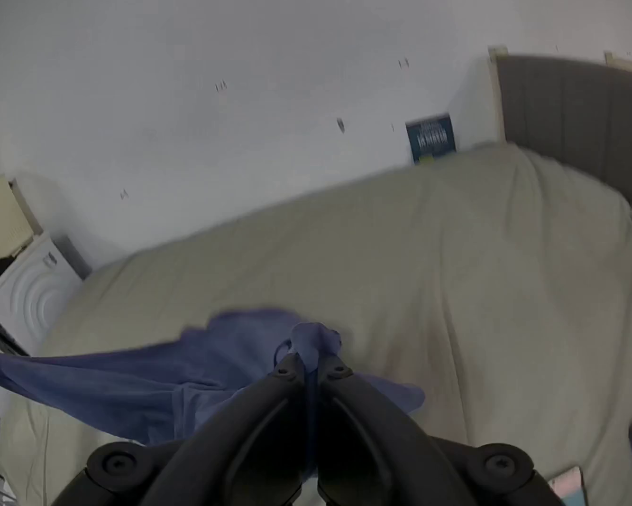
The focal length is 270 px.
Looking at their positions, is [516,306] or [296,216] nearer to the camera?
[516,306]

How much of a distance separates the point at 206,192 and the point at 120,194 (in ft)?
1.490

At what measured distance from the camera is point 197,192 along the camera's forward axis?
3.254 ft

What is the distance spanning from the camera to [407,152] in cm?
89.4

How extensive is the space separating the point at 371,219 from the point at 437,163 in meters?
0.352

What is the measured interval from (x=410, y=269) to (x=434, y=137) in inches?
25.51

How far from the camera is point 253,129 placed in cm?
85.0

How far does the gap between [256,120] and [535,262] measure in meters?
0.880

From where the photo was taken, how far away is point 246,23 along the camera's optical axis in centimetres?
63.1

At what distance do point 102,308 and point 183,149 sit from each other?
2.182 feet

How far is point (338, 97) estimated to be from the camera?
0.789m

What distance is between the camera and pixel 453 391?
0.898 feet

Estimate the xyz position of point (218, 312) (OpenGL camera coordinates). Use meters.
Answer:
(-0.206, -0.128, -0.541)

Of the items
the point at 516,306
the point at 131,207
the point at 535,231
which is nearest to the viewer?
the point at 516,306

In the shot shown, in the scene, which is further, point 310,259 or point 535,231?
point 310,259

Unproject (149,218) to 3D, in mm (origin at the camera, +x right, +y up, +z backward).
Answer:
(-754, 150, -1063)

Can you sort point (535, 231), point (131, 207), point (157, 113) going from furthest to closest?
point (131, 207) → point (157, 113) → point (535, 231)

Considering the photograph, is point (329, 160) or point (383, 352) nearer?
point (383, 352)

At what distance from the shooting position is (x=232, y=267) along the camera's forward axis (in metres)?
0.676

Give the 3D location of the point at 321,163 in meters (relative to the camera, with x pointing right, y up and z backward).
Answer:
(0.019, 0.319, -0.927)

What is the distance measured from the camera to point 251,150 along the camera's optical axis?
0.895m

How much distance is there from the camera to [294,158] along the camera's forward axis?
0.916 metres

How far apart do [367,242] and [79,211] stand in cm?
144.5
